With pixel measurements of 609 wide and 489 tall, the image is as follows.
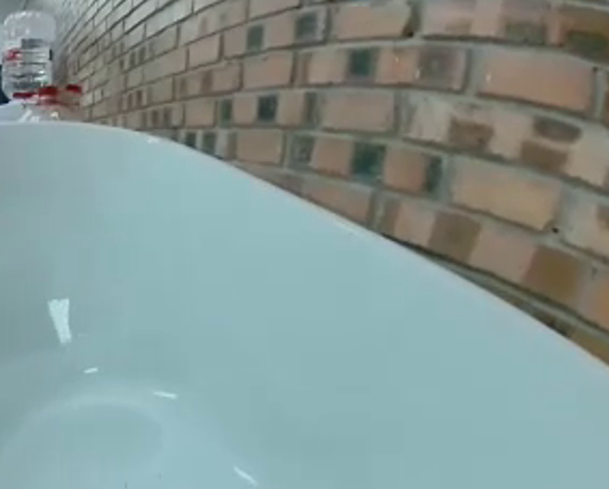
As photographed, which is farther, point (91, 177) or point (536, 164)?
point (91, 177)

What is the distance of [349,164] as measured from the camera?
1.445 feet

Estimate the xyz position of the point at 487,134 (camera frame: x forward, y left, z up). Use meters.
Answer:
(0.325, -0.184, 0.119)

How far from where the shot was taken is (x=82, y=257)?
610 millimetres

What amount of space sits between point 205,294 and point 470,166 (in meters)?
0.436

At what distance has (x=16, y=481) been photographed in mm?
333

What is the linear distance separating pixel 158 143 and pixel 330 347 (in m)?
0.552

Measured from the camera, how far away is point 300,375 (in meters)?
0.417

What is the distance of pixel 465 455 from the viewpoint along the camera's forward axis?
10.59 inches

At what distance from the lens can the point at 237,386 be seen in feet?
1.585

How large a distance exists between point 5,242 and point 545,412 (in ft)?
2.909

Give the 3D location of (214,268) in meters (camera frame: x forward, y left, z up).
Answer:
(0.542, 0.153, -0.036)

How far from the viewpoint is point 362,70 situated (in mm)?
412

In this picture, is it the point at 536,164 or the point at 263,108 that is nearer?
the point at 536,164

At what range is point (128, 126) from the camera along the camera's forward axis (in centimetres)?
92.1

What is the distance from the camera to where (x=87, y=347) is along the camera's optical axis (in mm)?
579

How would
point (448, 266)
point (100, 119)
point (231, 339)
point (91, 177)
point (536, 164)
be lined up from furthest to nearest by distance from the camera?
point (100, 119) > point (91, 177) > point (231, 339) > point (448, 266) > point (536, 164)

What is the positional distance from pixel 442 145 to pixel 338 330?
9.51 inches

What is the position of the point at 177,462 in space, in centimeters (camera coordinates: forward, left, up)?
(44.0, 21.7, -36.2)

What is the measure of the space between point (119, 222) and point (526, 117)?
2.255 ft

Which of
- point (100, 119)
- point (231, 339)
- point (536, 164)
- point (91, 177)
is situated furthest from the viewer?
point (100, 119)

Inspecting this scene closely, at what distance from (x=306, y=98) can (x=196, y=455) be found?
59.6 cm

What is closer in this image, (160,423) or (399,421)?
(399,421)
